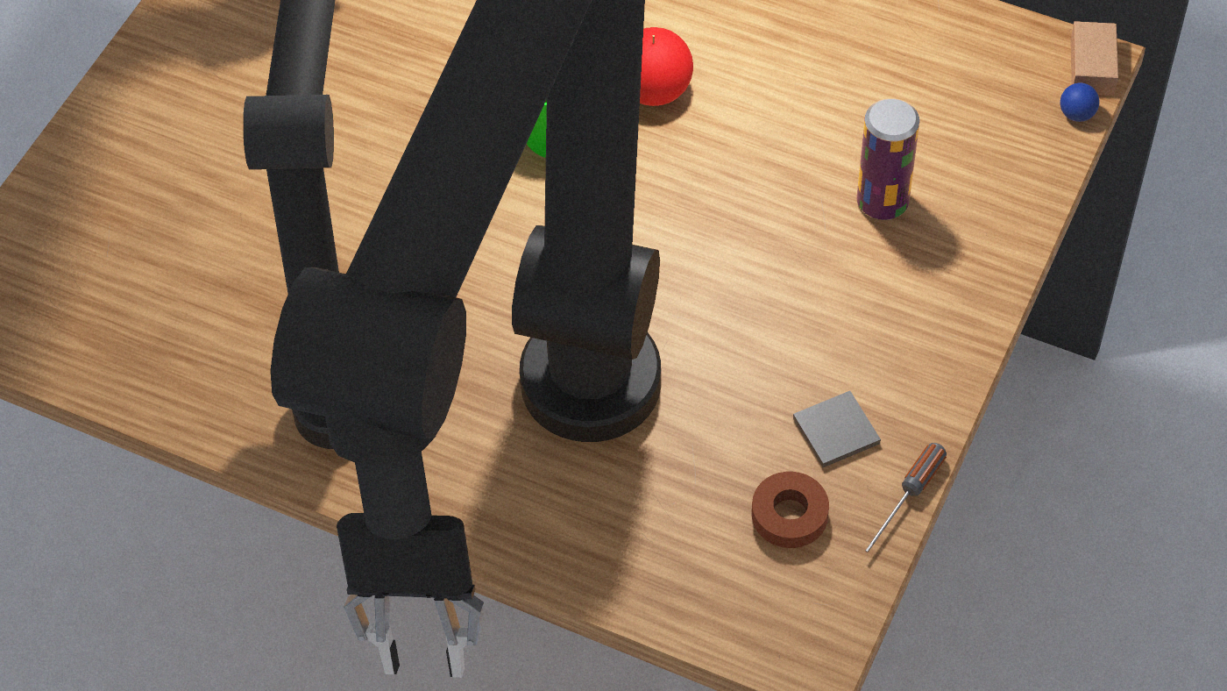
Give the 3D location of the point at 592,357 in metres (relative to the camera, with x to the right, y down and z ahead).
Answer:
(-0.020, 0.011, 2.267)

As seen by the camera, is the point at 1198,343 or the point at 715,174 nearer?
the point at 715,174

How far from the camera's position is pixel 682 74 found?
99.39 inches

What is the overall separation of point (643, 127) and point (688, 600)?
554mm

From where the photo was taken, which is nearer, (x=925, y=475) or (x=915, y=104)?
(x=925, y=475)

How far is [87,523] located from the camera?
3.229m

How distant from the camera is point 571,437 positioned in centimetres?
233.2

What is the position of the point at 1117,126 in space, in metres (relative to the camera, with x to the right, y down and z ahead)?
(0.605, -0.262, 2.958)

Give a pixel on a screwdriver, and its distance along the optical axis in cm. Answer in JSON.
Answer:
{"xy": [918, 478], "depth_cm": 228.7}

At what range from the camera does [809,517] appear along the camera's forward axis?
2267 millimetres

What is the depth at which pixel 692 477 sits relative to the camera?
231.5cm

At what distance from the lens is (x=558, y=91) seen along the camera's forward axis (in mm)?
2048

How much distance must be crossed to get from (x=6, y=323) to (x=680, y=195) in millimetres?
683

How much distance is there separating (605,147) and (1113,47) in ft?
2.396

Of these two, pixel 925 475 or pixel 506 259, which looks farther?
pixel 506 259

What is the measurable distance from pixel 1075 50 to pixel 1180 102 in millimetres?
1088

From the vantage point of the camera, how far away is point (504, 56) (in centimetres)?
180.8

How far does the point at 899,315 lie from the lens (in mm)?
2415
